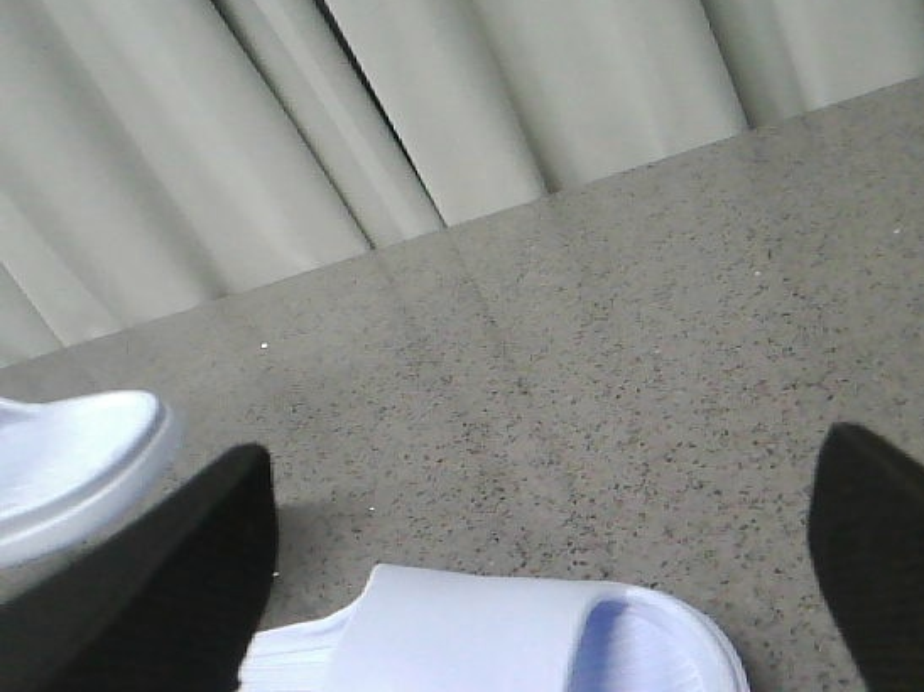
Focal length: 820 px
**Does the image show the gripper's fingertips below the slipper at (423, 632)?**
no

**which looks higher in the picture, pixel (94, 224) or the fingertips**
pixel (94, 224)

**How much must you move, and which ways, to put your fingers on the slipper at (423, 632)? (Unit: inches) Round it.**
1 in left / 5 in down / 4 in forward

